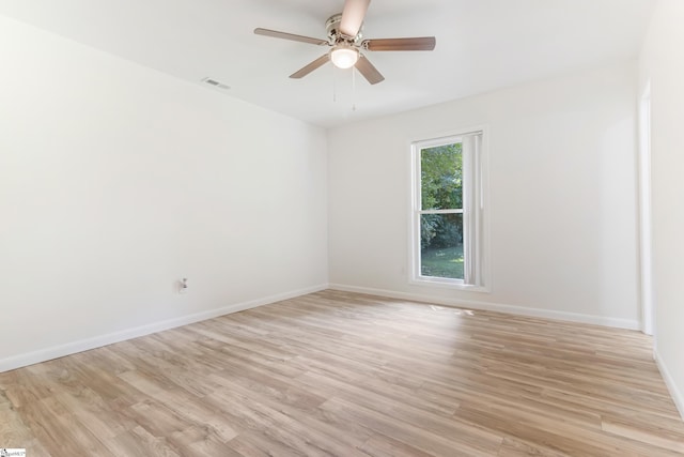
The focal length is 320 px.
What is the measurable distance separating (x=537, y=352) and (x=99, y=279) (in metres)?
3.93

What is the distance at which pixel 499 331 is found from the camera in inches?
128

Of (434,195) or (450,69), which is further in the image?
(434,195)

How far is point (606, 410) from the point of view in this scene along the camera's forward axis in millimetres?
1869

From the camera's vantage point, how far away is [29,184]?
2627mm

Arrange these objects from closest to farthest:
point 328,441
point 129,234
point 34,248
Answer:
1. point 328,441
2. point 34,248
3. point 129,234

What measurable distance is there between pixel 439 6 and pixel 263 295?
380 cm

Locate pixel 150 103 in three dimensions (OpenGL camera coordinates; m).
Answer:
(-1.98, 1.29, -3.34)

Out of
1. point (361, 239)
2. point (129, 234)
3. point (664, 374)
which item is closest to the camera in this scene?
point (664, 374)

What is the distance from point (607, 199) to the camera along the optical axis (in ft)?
11.0

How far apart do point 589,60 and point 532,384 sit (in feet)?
10.2

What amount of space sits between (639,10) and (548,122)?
50.8 inches

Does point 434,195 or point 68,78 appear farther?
point 434,195

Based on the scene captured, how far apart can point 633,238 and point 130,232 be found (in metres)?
5.01

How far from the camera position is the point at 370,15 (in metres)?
2.49

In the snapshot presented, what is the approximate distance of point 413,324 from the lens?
3504mm

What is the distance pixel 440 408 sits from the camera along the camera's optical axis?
1.92 meters

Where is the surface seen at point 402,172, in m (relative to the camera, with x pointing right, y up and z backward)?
(0.89, 0.82, -4.77)

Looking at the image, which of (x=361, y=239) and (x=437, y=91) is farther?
(x=361, y=239)

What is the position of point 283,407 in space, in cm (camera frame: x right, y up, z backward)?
(-35, -108, -196)

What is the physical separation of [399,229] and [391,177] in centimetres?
80

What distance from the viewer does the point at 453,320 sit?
363 cm

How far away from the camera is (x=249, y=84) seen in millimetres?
3691
